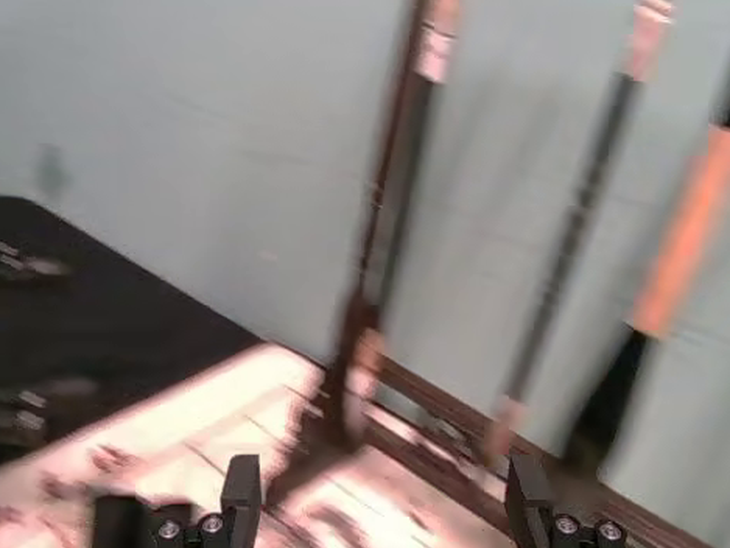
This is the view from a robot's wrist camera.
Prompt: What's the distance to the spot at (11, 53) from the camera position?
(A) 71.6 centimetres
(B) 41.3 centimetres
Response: A

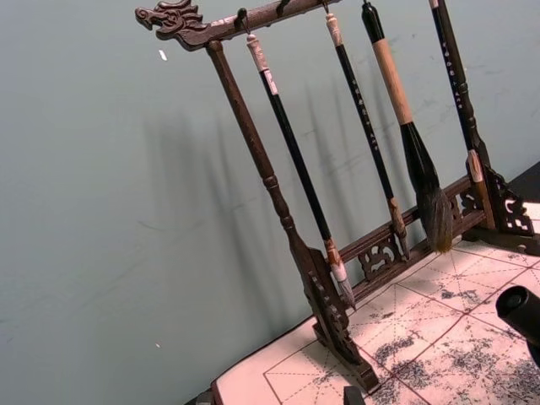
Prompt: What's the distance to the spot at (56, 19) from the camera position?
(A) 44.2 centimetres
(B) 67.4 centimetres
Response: A

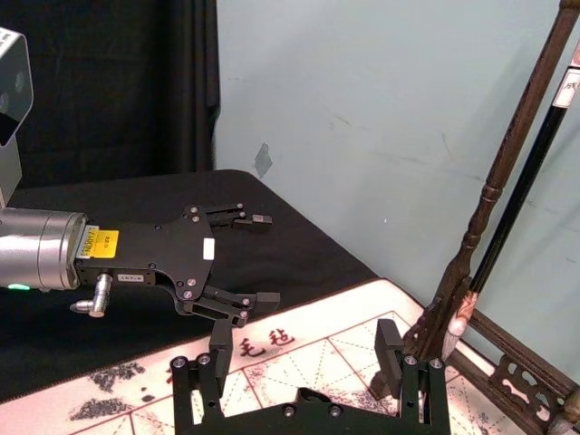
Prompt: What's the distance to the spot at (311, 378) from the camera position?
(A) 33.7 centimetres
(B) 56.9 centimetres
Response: A

